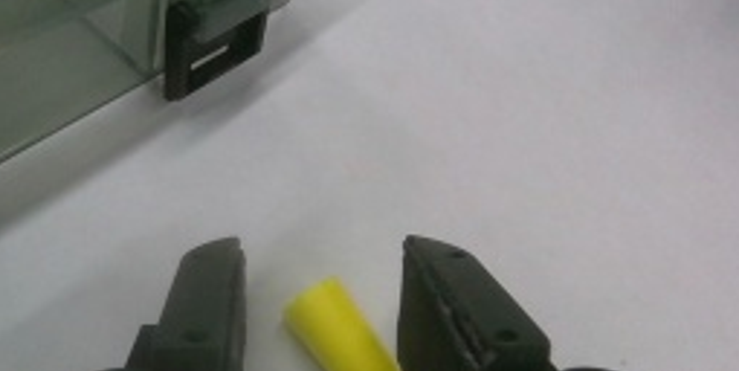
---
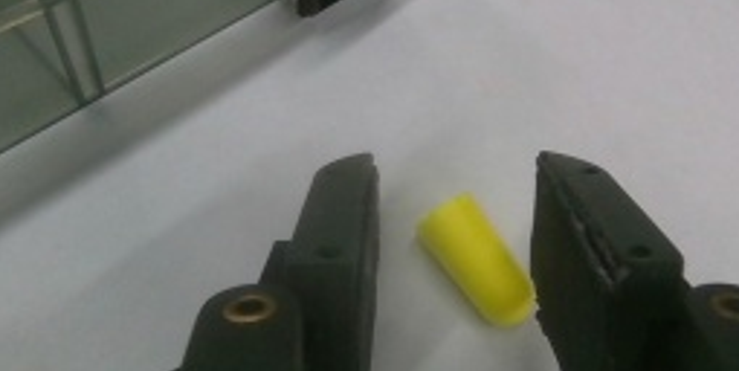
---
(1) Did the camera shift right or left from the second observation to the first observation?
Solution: right
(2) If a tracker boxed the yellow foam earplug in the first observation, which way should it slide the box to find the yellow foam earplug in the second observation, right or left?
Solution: right
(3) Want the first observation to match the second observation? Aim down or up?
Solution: down
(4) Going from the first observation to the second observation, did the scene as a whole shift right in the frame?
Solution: yes
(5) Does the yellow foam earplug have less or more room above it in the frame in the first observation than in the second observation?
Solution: more
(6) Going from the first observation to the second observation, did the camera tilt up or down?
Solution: down
